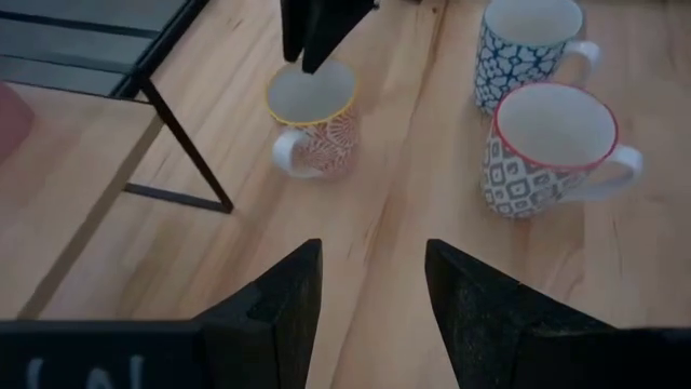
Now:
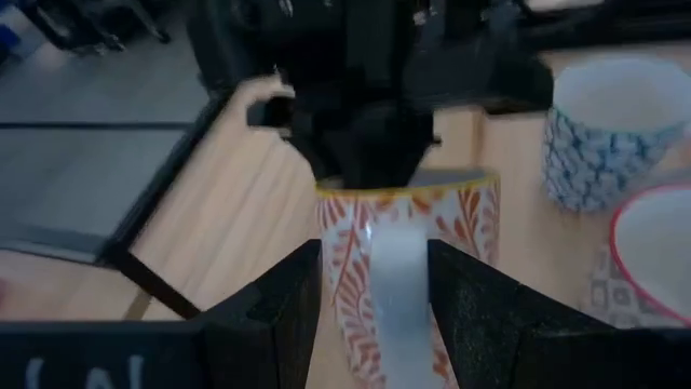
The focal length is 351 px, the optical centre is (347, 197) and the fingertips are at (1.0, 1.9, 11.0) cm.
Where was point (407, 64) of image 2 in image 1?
out of view
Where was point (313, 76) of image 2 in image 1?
out of view
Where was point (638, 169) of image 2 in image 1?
[534, 76]
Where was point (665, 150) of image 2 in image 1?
[553, 62]
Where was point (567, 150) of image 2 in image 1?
[489, 59]
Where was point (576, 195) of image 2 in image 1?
[492, 98]
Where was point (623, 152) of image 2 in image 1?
[524, 61]
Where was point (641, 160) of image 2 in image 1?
[536, 69]
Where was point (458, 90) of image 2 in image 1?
out of view
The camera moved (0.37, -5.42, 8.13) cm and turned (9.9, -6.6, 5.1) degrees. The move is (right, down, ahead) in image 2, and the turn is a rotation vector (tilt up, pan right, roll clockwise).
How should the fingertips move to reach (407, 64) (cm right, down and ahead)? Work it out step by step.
In image 1: out of view, so can't triangulate
Estimated depth ≈ 12.6 cm
Right of the camera = (x − centre x) × depth ÷ focal length = (407 − 347) × 12.6 ÷ 351 = 2.2 cm
Down from the camera = (y − centre y) × depth ÷ focal length = (64 − 197) × 12.6 ÷ 351 = -4.8 cm
Offset = (right, down, depth) − fingertips = (2.2, -4.8, 12.6) − (1.0, 1.9, 11.0) = (1.2, -6.7, 1.6) cm
Between the fingers? no
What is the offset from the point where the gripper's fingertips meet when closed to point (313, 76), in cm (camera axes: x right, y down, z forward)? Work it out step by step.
In image 1: out of view, so can't triangulate
Estimated depth ≈ 16.5 cm
Right of the camera = (x − centre x) × depth ÷ focal length = (313 − 347) × 16.5 ÷ 351 = -1.6 cm
Down from the camera = (y − centre y) × depth ÷ focal length = (76 − 197) × 16.5 ÷ 351 = -5.7 cm
Offset = (right, down, depth) − fingertips = (-1.6, -5.7, 16.5) − (1.0, 1.9, 11.0) = (-2.6, -7.6, 5.5) cm
Between the fingers? no
